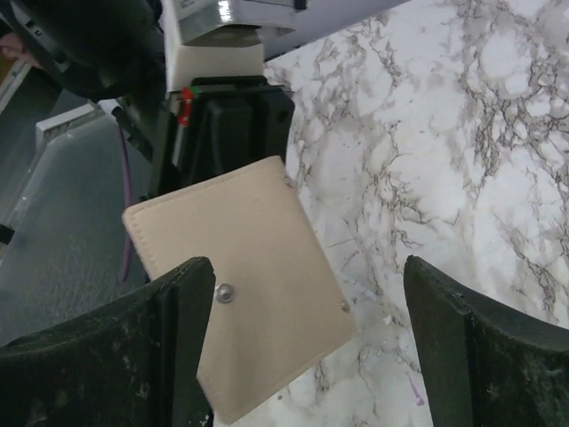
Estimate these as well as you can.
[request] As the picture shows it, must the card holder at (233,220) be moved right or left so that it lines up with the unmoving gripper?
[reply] Right
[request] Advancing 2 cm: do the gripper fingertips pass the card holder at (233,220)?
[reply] Nope
